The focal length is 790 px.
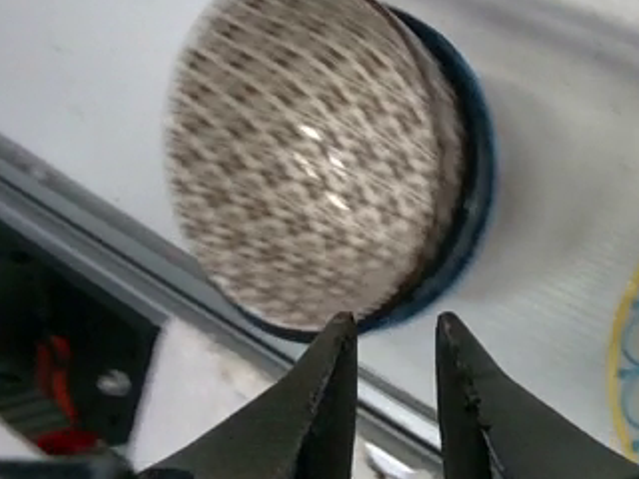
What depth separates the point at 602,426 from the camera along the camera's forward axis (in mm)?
289

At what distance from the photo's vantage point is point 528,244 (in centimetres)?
30.2

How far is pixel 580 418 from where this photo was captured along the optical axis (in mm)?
294

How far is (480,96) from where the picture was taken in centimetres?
24.4

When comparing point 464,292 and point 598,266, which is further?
point 464,292

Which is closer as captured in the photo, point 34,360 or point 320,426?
point 320,426

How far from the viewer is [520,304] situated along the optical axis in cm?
30.6

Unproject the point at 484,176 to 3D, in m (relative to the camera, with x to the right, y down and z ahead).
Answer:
(0.052, -0.020, 0.243)

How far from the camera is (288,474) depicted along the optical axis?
0.078 meters

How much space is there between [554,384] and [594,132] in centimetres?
9.8

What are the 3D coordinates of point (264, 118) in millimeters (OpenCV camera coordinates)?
(-19, -43, 284)

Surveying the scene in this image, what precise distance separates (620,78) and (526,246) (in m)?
0.073

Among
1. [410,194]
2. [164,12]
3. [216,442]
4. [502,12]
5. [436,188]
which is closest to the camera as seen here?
[216,442]

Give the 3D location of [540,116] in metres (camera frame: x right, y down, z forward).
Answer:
(0.086, -0.048, 0.296)

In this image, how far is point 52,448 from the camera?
45.2cm

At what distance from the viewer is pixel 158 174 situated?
412mm

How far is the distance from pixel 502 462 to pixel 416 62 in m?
0.163

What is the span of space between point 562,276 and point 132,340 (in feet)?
0.743

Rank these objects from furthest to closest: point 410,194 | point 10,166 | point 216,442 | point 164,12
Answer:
point 10,166 → point 164,12 → point 410,194 → point 216,442

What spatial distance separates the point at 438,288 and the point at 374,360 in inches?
3.98

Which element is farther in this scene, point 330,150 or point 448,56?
point 330,150

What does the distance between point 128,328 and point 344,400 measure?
33.2 cm

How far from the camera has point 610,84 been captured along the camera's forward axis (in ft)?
0.920
